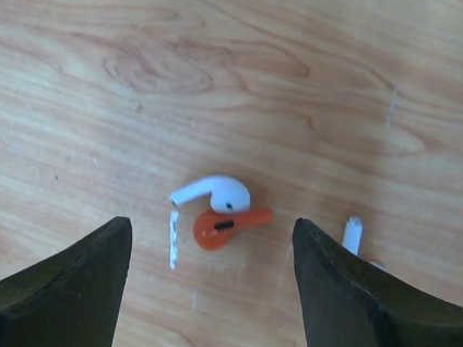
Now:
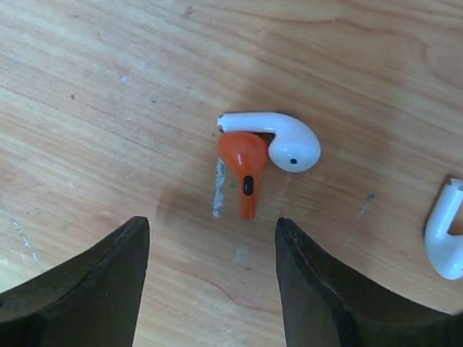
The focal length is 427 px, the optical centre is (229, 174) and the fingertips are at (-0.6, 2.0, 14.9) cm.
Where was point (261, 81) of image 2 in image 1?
[197, 154]
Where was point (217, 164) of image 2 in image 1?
[170, 222]
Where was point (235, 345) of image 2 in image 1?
out of view
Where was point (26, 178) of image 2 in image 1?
[19, 248]
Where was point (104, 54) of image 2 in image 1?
[80, 143]
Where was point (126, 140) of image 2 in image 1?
[98, 209]
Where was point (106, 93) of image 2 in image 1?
[82, 173]
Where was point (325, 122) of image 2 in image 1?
[249, 180]
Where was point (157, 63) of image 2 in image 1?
[119, 147]
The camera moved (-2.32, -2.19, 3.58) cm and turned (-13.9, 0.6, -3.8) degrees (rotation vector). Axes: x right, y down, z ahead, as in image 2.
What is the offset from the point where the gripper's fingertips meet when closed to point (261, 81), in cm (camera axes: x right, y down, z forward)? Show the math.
In image 1: (197, 154)
Lens distortion: small
Without the rotation = (197, 154) rotated by (13.9, -0.6, 3.8) degrees = (196, 44)
Shift in x = 196 - 261 = -65 px
Pixels from centre = 196 - 229 = -33 px
Depth = (focal length · move right - pixels from centre · move ahead) / shift = (427 · (-2.32) - (-33) · 3.58) / (-65) = (-990.64 - (-118.14)) / (-65) = -872.5 / (-65) = 13.4 cm
Right of the camera = (x - centre x) · depth / focal length = (261 - 229) · 13.4 / 427 = 1.0 cm
Down from the camera = (y - centre y) · depth / focal length = (81 - 174) · 13.4 / 427 = -2.9 cm
From the fingertips = (right, down, depth) - fingertips = (1.0, -2.9, 13.4) - (-0.6, 2.0, 14.9) = (1.6, -4.9, -1.5) cm
Is that point where the fingertips would close? no
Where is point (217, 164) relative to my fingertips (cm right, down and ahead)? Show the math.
In image 1: (170, 222)
Lens distortion: small
Without the rotation = (170, 222) rotated by (13.9, -0.6, 3.8) degrees = (166, 114)
Shift in x = 166 - 217 = -51 px
Pixels from centre = 166 - 229 = -63 px
Depth = (focal length · move right - pixels from centre · move ahead) / shift = (427 · (-2.32) - (-63) · 3.58) / (-51) = (-990.64 - (-225.54)) / (-51) = -765.1 / (-51) = 15.0 cm
Right of the camera = (x - centre x) · depth / focal length = (217 - 229) · 15.0 / 427 = -0.4 cm
Down from the camera = (y - centre y) · depth / focal length = (164 - 174) · 15.0 / 427 = -0.4 cm
From the fingertips = (right, down, depth) - fingertips = (-0.4, -0.4, 15.0) - (-0.6, 2.0, 14.9) = (0.2, -2.4, 0.1) cm
Is that point where the fingertips would close? no
